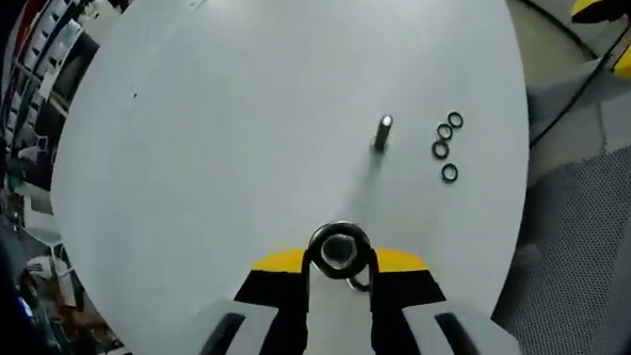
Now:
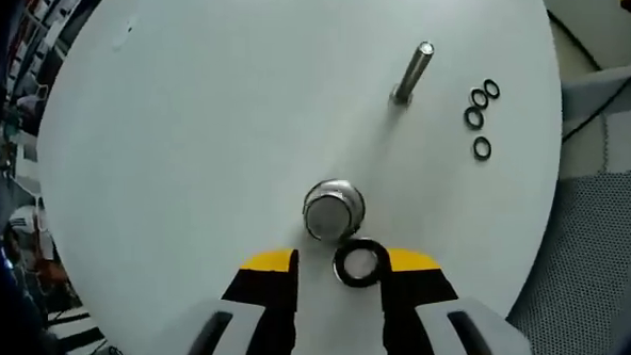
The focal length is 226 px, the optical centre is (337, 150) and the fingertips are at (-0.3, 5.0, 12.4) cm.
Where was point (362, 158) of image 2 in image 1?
[354, 201]
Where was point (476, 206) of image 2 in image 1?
[450, 220]
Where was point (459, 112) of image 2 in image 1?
[428, 147]
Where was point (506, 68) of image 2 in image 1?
[471, 93]
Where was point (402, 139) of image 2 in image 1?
[384, 181]
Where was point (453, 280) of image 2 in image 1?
[439, 282]
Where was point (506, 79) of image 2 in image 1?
[470, 105]
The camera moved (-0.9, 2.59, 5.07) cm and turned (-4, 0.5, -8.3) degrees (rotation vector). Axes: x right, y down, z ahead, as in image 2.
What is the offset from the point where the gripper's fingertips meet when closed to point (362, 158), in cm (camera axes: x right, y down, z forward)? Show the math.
In image 1: (354, 201)
Lens distortion: small
Corrected for the turn = (354, 201) rotated by (4, -0.5, 8.3) degrees = (346, 186)
Disparity in y = 186 - 158 = 28 px
Pixels from centre = 186 - 150 = 36 px
Depth = (focal length * move down - pixels from centre * move ahead) / disparity = (226 * 2.59 - 36 * 5.07) / 28 = (585.34 - 182.52) / 28 = 402.82 / 28 = 14.4 cm
Right of the camera = (x - centre x) * depth / focal length = (362 - 337) * 14.4 / 226 = 1.6 cm
Down from the camera = (y - centre y) * depth / focal length = (158 - 150) * 14.4 / 226 = 0.5 cm
Offset = (right, down, depth) - fingertips = (1.6, 0.5, 14.4) - (-0.3, 5.0, 12.4) = (1.9, -4.5, 2.0) cm
Is that point where the fingertips would close? no
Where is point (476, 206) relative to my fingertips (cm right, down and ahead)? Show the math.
In image 1: (450, 220)
Lens distortion: too large to triangulate
Depth by eye: about 14.1 cm
Right of the camera: about 10.4 cm
Down from the camera: about 4.1 cm
Offset = (right, down, depth) - fingertips = (10.4, 4.1, 14.1) - (-0.3, 5.0, 12.4) = (10.7, -0.9, 1.7) cm
Is that point where the fingertips would close? no
